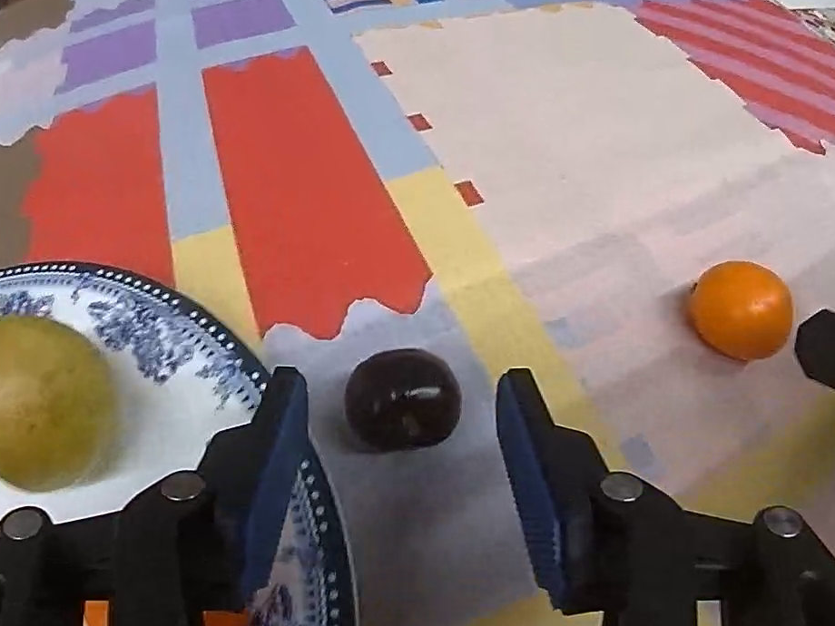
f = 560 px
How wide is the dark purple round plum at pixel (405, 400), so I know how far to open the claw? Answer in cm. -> About 3.0cm
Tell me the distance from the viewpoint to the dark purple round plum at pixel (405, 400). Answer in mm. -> About 136mm
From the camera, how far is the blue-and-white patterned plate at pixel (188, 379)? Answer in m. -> About 0.151m
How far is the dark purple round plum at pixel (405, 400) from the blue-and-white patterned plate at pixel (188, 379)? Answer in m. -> About 0.065m
